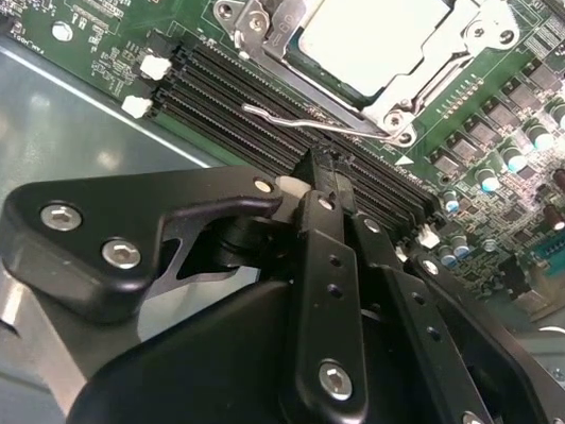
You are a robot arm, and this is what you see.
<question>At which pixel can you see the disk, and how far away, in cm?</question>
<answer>I can't tell, because I don't see any disk.</answer>
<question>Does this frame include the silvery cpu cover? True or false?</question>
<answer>True</answer>
